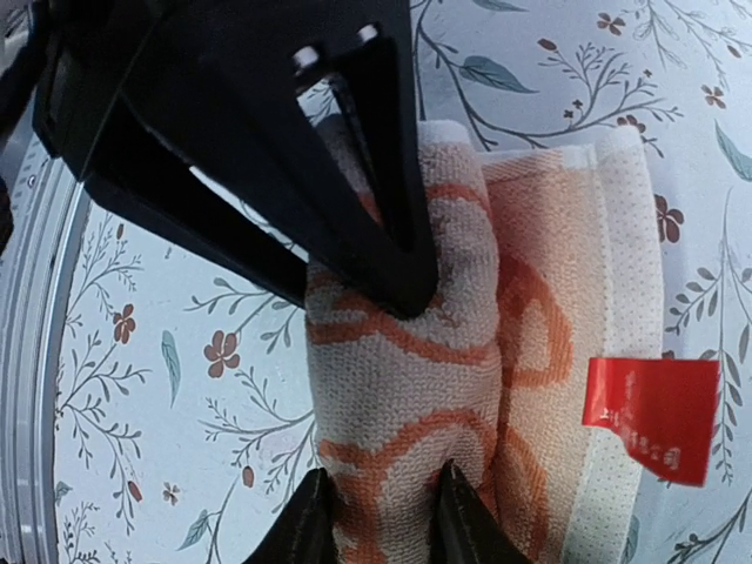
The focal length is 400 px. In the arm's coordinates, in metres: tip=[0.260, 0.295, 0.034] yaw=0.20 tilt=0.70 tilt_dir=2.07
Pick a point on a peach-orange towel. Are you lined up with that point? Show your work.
Peach-orange towel: pixel (546, 235)
Spot straight below the gripper: (382, 484)
Offset right in the image ≈ 0.046 m
Offset up in the image ≈ 0.062 m
Image right, in the arm's axes = (cos(yaw), sin(yaw)) = (cos(0.20), sin(0.20)) = (0.980, 0.199)
Image up, in the arm's axes = (-sin(yaw), cos(yaw)) = (-0.199, 0.980)
Move = offset right * image right + offset up * image up = 0.046 * (0.980, 0.199) + 0.062 * (-0.199, 0.980) = (0.033, 0.070) m
Goal = tip + move = (0.260, 0.295) + (0.033, 0.070) = (0.293, 0.365) m
Distance to move = sqrt(0.033^2 + 0.070^2) = 0.077 m
Lined up (within 0.02 m)? 0.077 >= 0.02, so no
